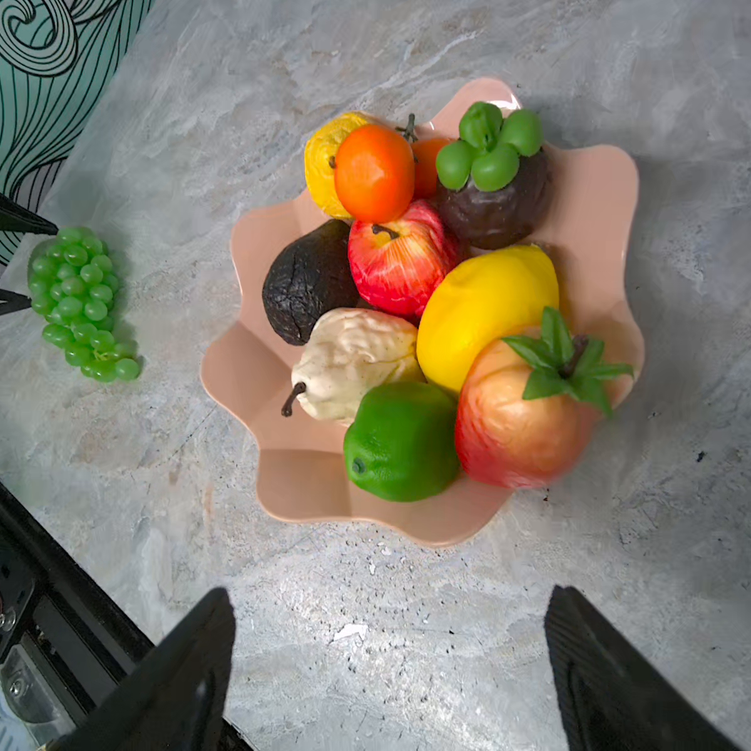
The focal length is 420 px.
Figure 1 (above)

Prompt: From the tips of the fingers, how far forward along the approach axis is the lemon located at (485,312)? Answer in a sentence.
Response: Looking down the gripper's axis, the fingertips are behind the lemon located at (485,312) by 4.8 inches.

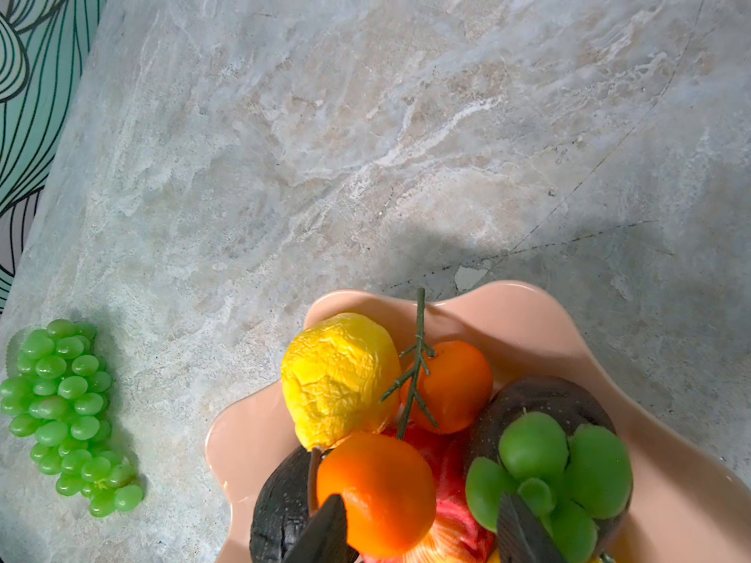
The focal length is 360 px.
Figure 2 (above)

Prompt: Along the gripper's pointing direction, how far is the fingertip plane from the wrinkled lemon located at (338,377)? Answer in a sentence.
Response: Ignoring sideways offset, the wrinkled lemon located at (338,377) is ahead of the fingertips along the gripper's pointing direction by 2.3 inches.

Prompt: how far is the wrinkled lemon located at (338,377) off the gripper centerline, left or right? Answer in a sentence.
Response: Centering the tool tip on the wrinkled lemon located at (338,377) calls for a sideways translation of 1.3 inches to the left.

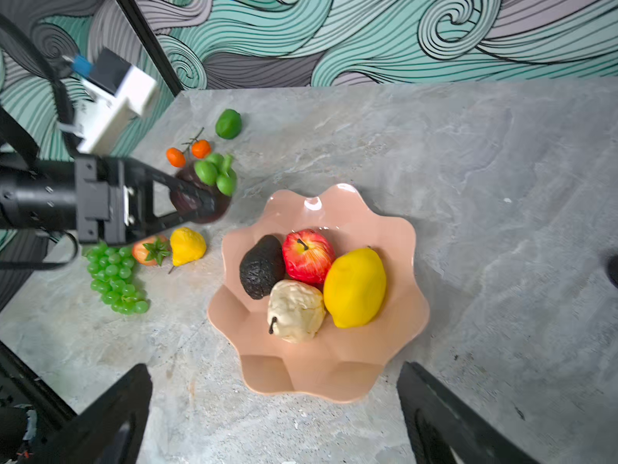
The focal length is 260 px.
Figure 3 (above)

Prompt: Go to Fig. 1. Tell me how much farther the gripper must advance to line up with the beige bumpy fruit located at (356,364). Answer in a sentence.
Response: The gripper's remaining advance to be level with the beige bumpy fruit located at (356,364) is 5.0 inches.

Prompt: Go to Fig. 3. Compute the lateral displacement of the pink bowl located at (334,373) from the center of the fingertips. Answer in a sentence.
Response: I need to move sideways to line up with the pink bowl located at (334,373), and the move is 2.5 inches to the right.

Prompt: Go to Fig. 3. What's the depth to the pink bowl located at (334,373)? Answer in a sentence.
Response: The range from the camera to the pink bowl located at (334,373) is 10.4 inches.

